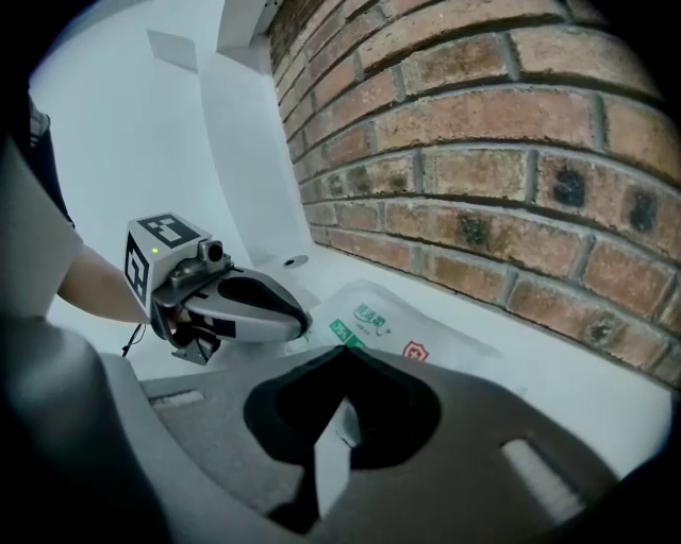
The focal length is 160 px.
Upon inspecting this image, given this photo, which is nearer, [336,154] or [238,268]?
[238,268]

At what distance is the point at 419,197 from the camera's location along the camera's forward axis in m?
0.179

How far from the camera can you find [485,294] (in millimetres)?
158

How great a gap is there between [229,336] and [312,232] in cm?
39.3

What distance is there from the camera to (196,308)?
99 millimetres

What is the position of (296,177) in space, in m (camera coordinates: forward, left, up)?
(0.403, 0.135, 0.254)

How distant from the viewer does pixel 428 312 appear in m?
0.188

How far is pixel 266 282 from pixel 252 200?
0.330 meters

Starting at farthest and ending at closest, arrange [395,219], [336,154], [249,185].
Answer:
[249,185] → [336,154] → [395,219]

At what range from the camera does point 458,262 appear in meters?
0.175

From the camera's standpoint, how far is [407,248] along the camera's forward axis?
0.753 feet

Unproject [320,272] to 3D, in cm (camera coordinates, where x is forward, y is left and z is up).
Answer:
(32.6, 4.9, -0.7)

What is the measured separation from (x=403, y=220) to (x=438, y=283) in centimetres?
10.2

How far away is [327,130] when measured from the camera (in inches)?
9.33

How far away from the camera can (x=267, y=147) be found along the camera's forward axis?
347 mm

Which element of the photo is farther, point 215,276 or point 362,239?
point 362,239

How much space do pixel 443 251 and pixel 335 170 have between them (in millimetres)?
232

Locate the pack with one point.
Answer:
(420, 332)
